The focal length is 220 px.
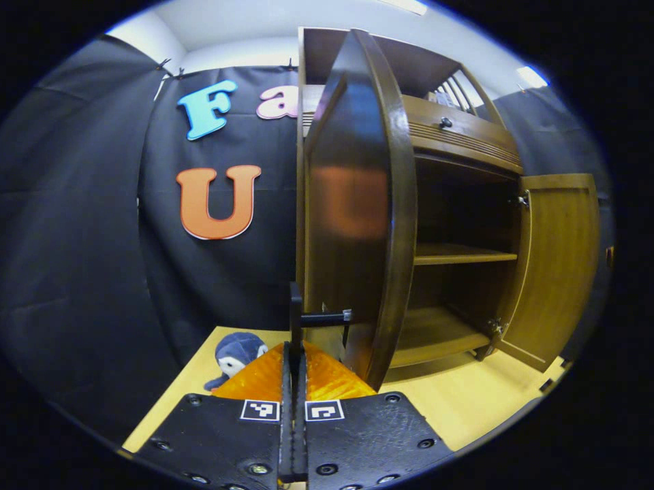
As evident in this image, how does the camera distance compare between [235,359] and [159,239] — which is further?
[159,239]

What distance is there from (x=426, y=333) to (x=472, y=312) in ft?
0.579

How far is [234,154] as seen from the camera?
2.160 ft

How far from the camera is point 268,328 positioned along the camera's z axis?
740mm

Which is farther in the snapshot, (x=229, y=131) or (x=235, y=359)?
(x=229, y=131)

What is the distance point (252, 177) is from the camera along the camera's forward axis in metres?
0.678

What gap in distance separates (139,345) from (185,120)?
97.6cm

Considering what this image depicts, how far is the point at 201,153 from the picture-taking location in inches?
24.79

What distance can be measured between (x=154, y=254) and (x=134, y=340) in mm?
373

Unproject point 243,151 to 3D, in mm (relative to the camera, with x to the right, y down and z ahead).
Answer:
(-283, -380, 664)

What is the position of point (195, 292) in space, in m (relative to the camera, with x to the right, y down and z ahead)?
(-0.473, 0.201, 0.673)

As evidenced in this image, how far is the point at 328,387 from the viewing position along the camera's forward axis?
80mm

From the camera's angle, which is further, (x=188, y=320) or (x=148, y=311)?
(x=188, y=320)

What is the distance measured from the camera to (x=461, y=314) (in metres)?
0.588

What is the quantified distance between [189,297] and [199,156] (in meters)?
0.598

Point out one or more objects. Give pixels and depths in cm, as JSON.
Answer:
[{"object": "plush penguin", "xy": [235, 350], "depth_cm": 28.3}]

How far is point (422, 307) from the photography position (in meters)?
0.705

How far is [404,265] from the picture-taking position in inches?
4.50
